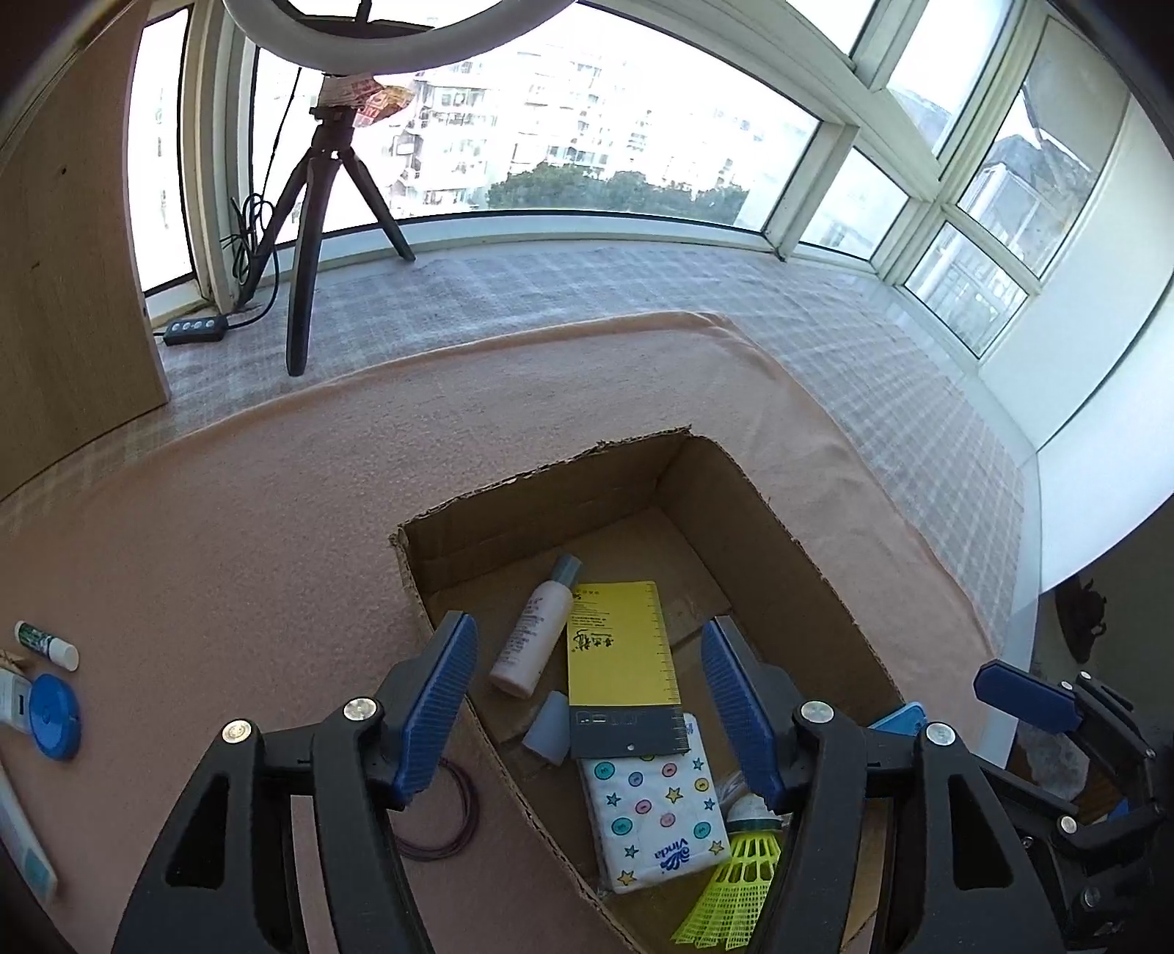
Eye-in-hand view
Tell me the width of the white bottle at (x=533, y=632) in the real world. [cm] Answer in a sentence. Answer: The estimated width of the white bottle at (x=533, y=632) is 2 cm.
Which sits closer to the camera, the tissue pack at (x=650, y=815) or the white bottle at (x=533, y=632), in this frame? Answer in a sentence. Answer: The nearer to the camera, of the tissue pack at (x=650, y=815) and the white bottle at (x=533, y=632), is the tissue pack.
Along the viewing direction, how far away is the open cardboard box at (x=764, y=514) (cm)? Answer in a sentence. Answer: The scene depth at the open cardboard box at (x=764, y=514) is 22 cm.
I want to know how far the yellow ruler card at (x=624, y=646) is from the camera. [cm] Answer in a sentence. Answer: The estimated depth of the yellow ruler card at (x=624, y=646) from the camera is 20 cm.
